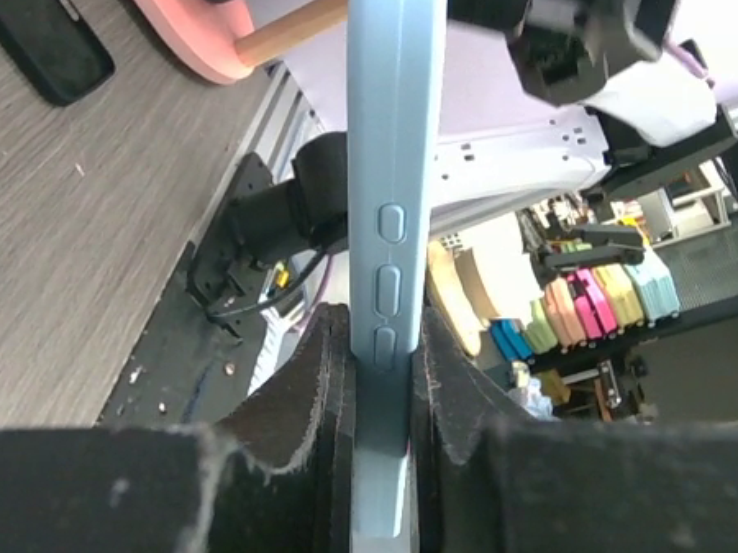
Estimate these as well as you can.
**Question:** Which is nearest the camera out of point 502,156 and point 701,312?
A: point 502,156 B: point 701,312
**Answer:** A: point 502,156

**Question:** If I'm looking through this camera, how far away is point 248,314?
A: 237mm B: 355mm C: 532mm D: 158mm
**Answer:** C: 532mm

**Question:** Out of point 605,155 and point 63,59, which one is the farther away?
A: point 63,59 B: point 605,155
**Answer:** B: point 605,155

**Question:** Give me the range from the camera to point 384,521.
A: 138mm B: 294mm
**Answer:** A: 138mm

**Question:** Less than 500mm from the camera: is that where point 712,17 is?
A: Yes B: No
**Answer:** B: No

